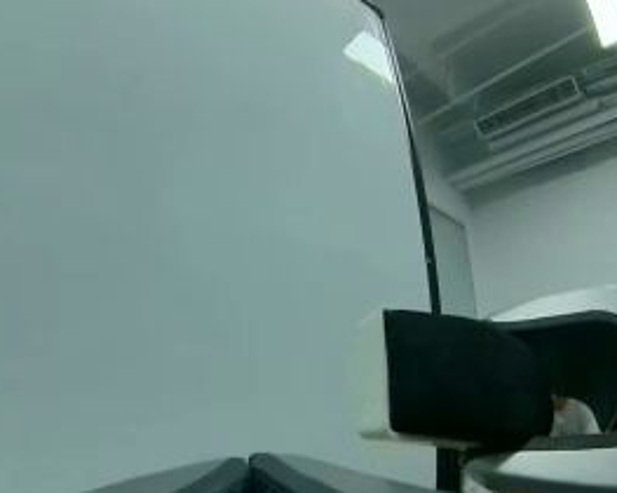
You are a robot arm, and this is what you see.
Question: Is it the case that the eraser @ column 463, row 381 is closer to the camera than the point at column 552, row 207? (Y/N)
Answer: Y.

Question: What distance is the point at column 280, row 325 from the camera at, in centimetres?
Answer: ~27 cm.

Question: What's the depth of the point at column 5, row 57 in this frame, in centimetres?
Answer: ~18 cm.

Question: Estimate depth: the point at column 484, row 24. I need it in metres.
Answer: ~2.58 m.

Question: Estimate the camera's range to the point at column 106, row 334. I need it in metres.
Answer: ~0.18 m.

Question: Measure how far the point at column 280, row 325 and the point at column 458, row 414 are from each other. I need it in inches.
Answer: ~6 in.

